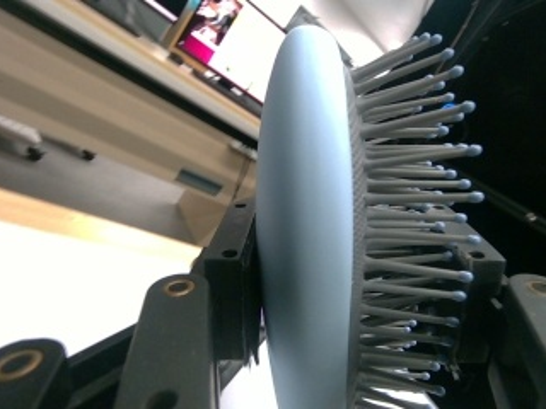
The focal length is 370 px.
**Question:** is pixel (159, 198) more distant from the lens than pixel (96, 285)
A. No B. Yes
**Answer:** B. Yes

**Question:** is pixel (103, 225) more distant from the lens than pixel (220, 302)
A. No B. Yes
**Answer:** B. Yes

**Question:** is pixel (304, 239) more distant from the lens than pixel (374, 253)
A. No B. Yes
**Answer:** A. No

